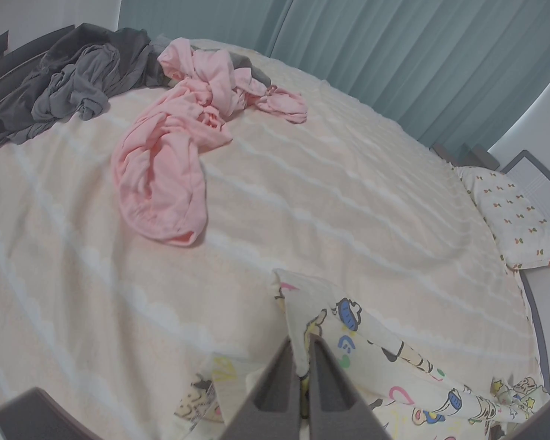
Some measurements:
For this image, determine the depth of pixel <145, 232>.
15.0 centimetres
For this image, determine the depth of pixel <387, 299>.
16.8 centimetres
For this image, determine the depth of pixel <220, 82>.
25.4 centimetres
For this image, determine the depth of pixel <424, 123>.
100.6 centimetres
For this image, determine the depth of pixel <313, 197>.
24.3 centimetres
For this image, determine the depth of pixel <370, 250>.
20.3 centimetres
